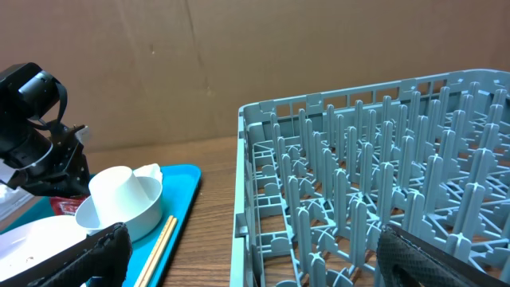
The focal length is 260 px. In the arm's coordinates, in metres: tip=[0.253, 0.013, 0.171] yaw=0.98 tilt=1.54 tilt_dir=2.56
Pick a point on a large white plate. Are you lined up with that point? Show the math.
Large white plate: at (40, 239)
Spot straight below the gripper: below the image
Offset right in the image ≈ -0.339 m
Offset up in the image ≈ 0.197 m
Image right, in the arm's axes = (cos(yaw), sin(yaw)) = (cos(0.98), sin(0.98)) = (0.557, 0.830)
Image up, in the arm's axes = (-sin(yaw), cos(yaw)) = (-0.830, 0.557)
Move = offset right × image right + offset up × image up = -0.339 × (0.557, 0.830) + 0.197 × (-0.830, 0.557) = (-0.352, -0.172) m
New position = tip + move = (0.253, 0.013) + (-0.352, -0.172) = (-0.099, -0.159) m
Length of the move = √((-0.352)² + (-0.172)²) = 0.392 m
Lined up (within 0.02 m)? 0.392 ≥ 0.02, so no
